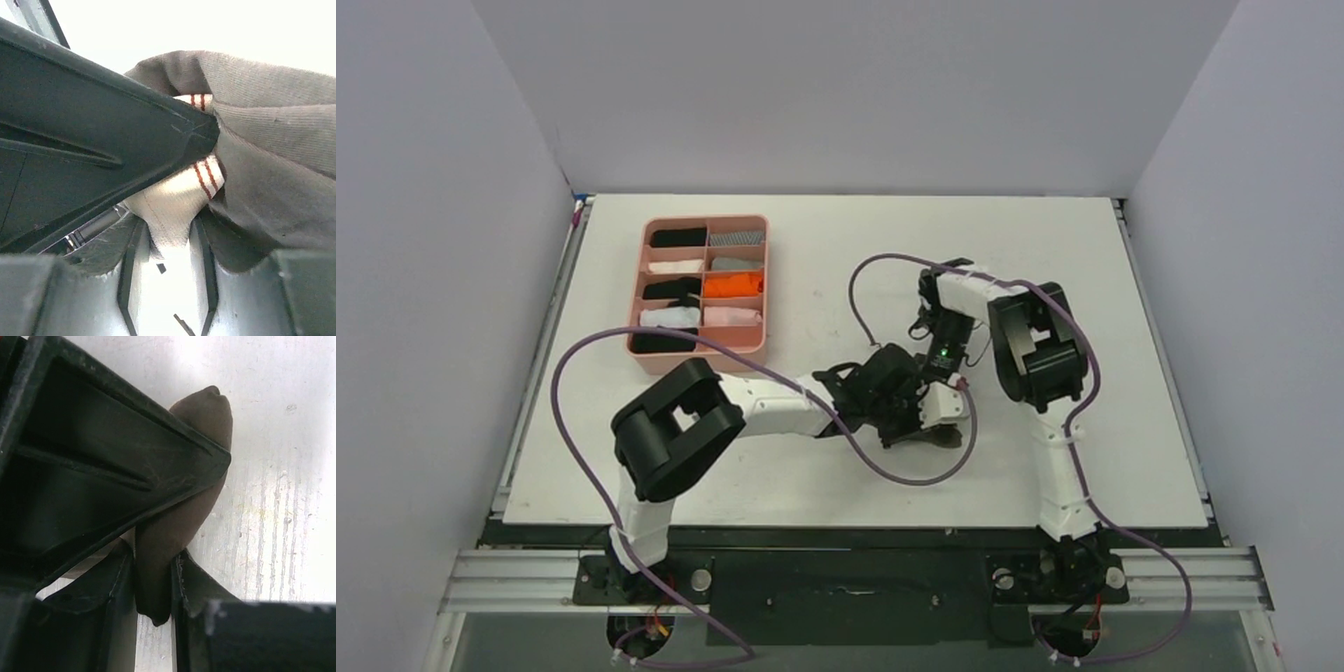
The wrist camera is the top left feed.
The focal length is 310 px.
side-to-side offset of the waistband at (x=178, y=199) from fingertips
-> Right: 0.4 centimetres.
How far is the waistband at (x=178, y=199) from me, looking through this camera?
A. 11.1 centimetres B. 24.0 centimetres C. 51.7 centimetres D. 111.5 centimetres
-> A
